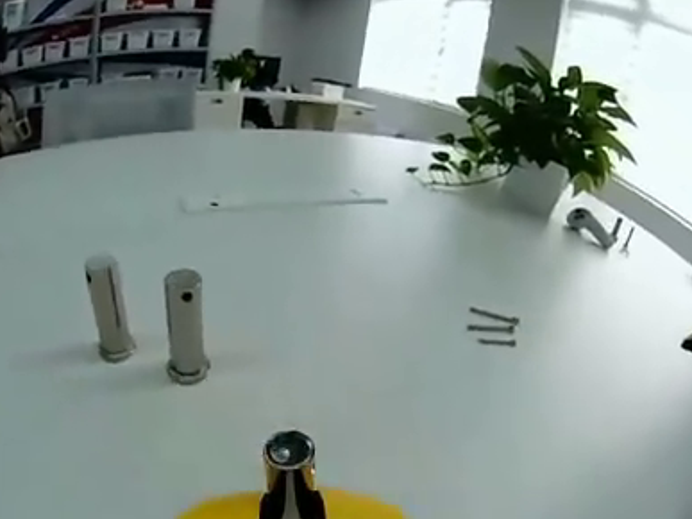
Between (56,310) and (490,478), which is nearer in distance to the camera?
(490,478)

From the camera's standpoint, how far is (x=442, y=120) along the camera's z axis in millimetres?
3100

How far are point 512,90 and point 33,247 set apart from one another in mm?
872

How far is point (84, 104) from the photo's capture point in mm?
762

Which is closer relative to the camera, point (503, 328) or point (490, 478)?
point (490, 478)

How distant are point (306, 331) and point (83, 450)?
0.16 metres

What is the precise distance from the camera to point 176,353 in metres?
0.19

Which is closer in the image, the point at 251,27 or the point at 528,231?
the point at 528,231

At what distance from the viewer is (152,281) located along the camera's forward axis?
0.904ft

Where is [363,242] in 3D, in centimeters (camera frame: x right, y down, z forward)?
(2.0, -1.9, 41.1)

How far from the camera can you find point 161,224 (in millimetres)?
371

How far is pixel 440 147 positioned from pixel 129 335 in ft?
4.28

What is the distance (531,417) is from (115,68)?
5.12 metres

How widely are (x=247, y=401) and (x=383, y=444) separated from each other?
0.08 meters

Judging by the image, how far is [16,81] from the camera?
294.8 cm

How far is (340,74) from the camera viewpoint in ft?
13.82

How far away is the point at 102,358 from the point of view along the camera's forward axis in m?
0.19

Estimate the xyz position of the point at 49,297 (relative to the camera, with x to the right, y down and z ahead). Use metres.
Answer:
(-0.230, 0.021, 0.229)

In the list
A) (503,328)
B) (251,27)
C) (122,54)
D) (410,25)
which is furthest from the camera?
(251,27)

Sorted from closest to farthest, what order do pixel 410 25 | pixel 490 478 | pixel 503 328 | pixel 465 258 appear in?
1. pixel 490 478
2. pixel 503 328
3. pixel 465 258
4. pixel 410 25

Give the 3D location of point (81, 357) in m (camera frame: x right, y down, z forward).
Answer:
(-0.164, 0.056, 0.188)

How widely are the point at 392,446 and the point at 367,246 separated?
0.25 metres

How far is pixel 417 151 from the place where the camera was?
112.3 cm
